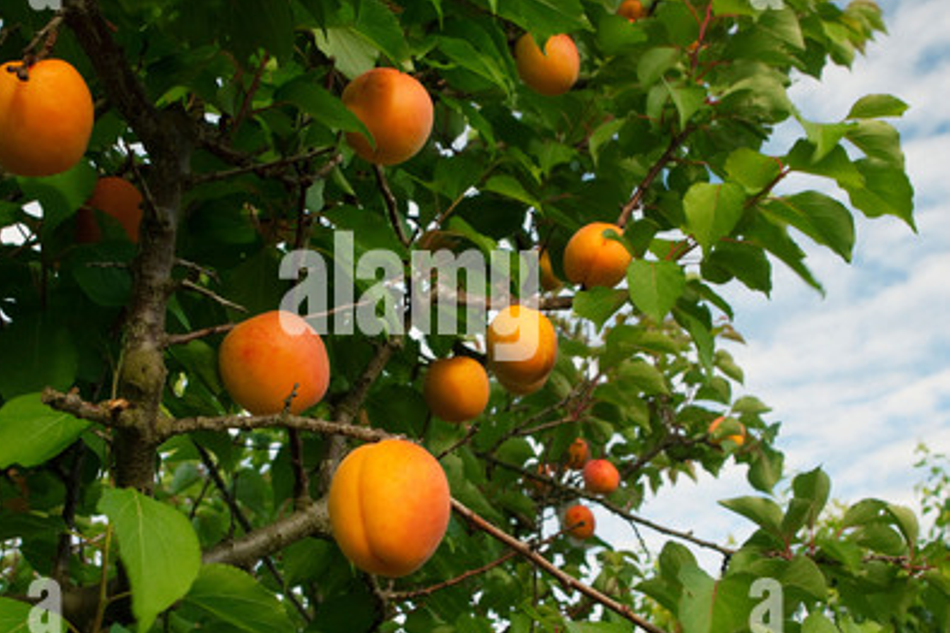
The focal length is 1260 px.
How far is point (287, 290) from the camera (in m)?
0.603
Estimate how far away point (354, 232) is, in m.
0.579
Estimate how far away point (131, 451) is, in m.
0.474
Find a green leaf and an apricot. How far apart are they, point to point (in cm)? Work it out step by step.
Green leaf: pixel (152, 552), depth ≈ 41.2 cm
Apricot: pixel (388, 506), depth ≈ 46.2 cm
Offset in the image plane ≈ 7.7 cm
Depth offset = 46.2 - 41.2 = 5.0 cm
Distance = sqrt(offset in the image plane^2 + depth offset^2) = sqrt(7.7^2 + 5.0^2) = 9.2 cm
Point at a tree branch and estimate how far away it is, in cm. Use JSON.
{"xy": [568, 578], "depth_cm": 48.9}
